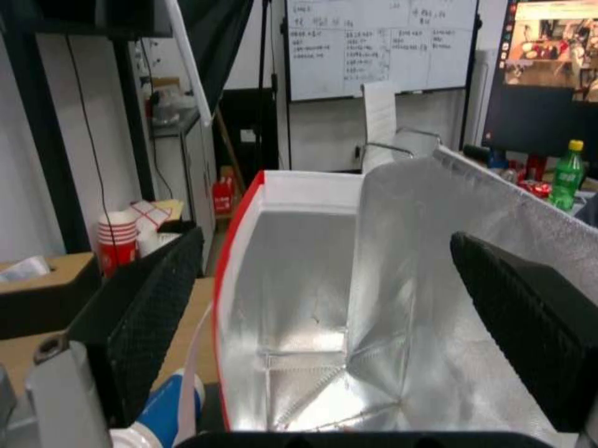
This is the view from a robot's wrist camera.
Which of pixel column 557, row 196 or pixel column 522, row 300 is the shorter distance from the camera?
pixel column 522, row 300

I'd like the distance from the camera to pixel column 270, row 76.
8.2 ft

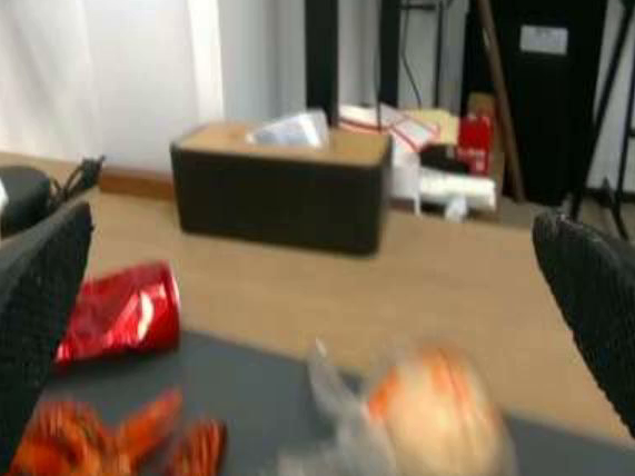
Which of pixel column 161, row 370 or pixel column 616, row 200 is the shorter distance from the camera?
pixel column 161, row 370

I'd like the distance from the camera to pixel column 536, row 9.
7.7 ft

